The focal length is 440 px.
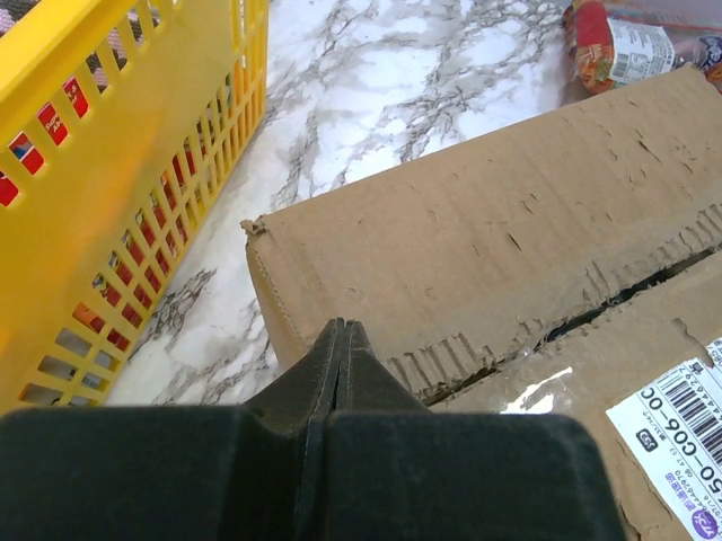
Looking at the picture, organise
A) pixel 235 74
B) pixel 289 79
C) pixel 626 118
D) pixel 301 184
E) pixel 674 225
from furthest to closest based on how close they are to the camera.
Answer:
pixel 289 79 > pixel 301 184 > pixel 235 74 > pixel 626 118 > pixel 674 225

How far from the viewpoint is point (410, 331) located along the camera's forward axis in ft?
0.52

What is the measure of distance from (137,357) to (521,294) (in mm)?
283

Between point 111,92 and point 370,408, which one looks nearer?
point 370,408

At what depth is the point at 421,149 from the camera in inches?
17.40

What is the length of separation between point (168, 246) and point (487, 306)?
0.24m

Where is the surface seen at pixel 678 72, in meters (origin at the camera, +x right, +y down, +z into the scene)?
(0.172, -0.111, 0.238)

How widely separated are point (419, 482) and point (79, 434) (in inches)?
0.98

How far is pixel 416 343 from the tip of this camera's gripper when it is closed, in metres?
0.03

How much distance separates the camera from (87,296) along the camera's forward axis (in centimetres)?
23.4

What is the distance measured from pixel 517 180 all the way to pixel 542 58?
419mm

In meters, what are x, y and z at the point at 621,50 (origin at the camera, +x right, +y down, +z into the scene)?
(0.260, -0.228, 0.441)

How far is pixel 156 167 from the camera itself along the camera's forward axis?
25.7 cm

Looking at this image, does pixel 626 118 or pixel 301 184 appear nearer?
pixel 626 118

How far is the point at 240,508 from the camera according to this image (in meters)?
0.04

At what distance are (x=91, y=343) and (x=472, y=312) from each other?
0.22 meters

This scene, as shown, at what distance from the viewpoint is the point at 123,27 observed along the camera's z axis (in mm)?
182

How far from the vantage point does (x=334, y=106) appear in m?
0.46

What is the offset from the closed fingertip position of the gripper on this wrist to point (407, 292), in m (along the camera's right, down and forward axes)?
(0.023, -0.013, 0.016)

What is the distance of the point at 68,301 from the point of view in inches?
8.59

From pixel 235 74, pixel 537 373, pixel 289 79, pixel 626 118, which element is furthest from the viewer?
pixel 289 79

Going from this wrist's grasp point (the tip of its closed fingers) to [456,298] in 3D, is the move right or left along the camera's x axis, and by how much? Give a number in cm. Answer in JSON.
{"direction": "right", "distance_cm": 4.1}

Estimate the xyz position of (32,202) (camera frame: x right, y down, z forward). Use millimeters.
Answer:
(-130, -29, 171)

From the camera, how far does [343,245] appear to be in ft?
0.56

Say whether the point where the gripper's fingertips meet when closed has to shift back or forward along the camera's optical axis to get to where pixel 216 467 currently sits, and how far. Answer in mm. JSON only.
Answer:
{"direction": "back", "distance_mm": 116}

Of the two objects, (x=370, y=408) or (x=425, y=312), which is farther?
(x=425, y=312)

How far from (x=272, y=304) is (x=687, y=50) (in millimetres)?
524
